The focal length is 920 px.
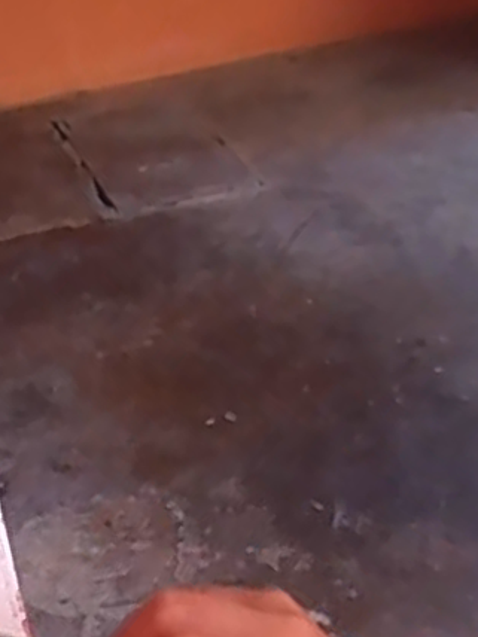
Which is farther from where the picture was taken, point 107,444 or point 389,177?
point 389,177

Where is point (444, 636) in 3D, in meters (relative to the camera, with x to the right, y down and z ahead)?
(0.264, 0.410, 1.189)

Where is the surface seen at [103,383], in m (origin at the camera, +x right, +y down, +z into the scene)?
(-0.258, 0.123, 1.741)

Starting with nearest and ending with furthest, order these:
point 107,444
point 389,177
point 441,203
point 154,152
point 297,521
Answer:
1. point 297,521
2. point 107,444
3. point 441,203
4. point 389,177
5. point 154,152

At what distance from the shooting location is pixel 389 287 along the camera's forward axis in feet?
6.471

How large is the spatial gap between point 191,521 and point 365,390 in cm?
41.5

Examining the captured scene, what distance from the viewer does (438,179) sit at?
235.9cm

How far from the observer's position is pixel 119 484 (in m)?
1.483

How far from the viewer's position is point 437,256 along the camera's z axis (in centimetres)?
201.0

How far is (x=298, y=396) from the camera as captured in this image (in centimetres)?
166.4

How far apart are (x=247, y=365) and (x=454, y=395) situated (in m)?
0.368

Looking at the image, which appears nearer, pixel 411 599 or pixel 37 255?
pixel 411 599

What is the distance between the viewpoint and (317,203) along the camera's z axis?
7.344 ft

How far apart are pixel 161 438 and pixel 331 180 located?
3.558 feet

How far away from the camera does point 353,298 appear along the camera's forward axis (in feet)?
6.453

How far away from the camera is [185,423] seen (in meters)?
1.612

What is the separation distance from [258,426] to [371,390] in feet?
0.710

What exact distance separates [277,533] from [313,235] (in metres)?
0.849

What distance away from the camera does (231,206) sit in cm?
233.3

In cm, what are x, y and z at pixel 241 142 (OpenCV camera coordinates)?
(0.7, -50.6, 267.0)

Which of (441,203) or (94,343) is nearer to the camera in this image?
(94,343)

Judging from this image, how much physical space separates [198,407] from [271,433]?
15.0 cm

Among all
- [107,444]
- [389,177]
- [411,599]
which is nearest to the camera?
[411,599]
